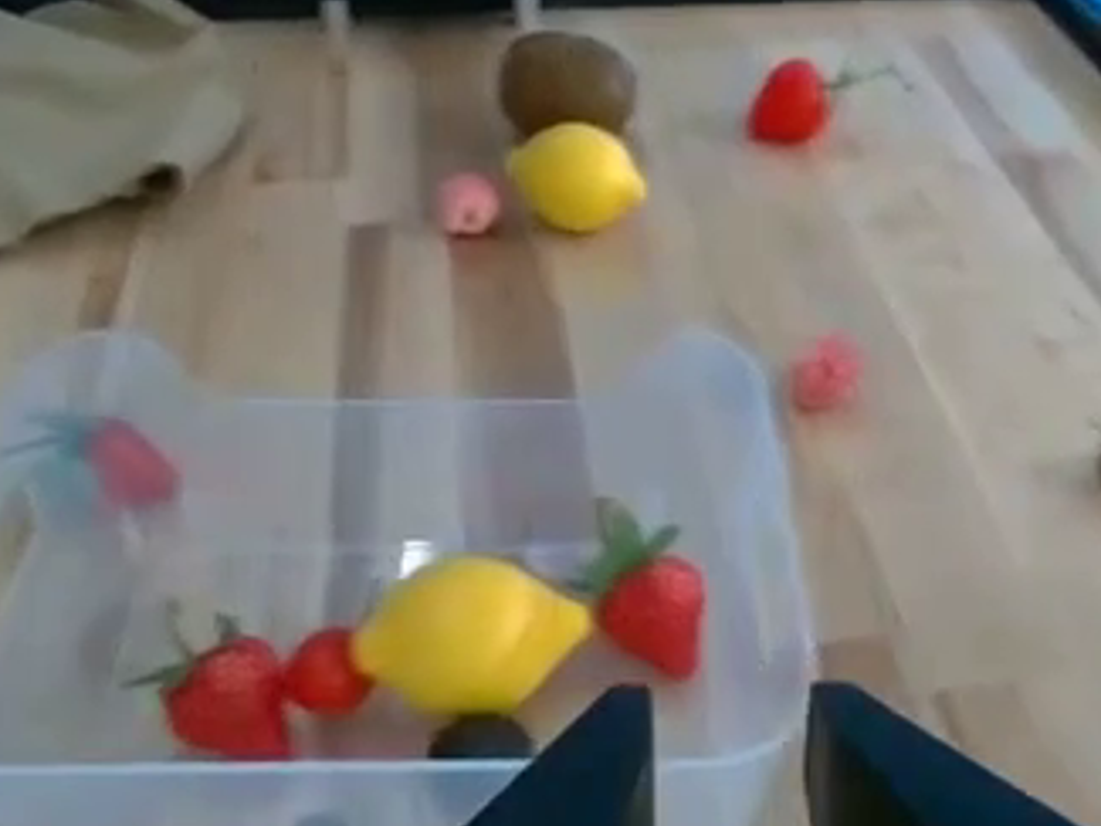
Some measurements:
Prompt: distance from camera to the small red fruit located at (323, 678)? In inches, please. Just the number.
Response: 11.8

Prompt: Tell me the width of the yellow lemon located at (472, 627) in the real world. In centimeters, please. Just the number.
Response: 4.5

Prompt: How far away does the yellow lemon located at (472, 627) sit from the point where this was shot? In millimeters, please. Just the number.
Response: 290

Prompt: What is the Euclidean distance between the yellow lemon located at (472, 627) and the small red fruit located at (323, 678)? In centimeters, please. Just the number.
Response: 4.5

